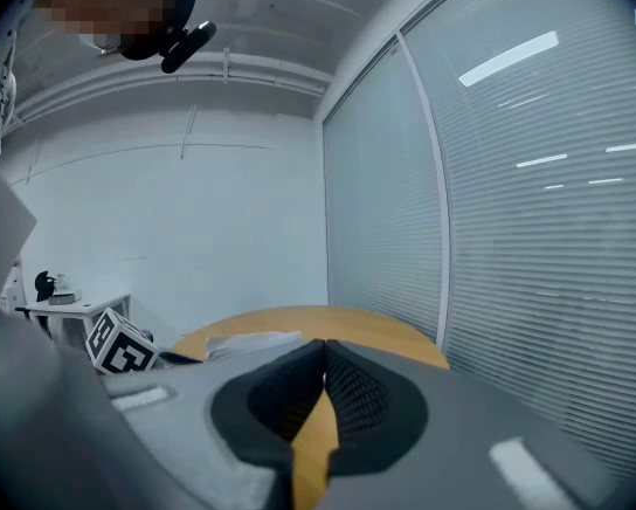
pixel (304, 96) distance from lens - 73.1 inches
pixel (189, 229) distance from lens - 56.4 inches
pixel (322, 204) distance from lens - 65.0 inches
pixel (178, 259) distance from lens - 54.9 inches
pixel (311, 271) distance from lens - 68.0 inches
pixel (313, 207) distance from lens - 69.5 inches
